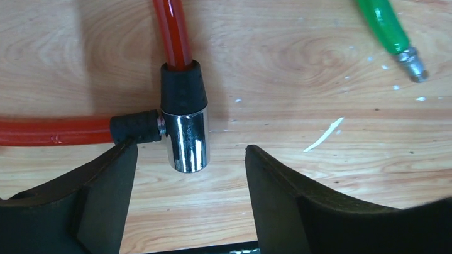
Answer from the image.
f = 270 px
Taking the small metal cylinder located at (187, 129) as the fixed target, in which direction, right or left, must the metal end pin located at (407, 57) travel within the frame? left
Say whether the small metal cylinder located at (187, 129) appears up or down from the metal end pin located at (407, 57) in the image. down
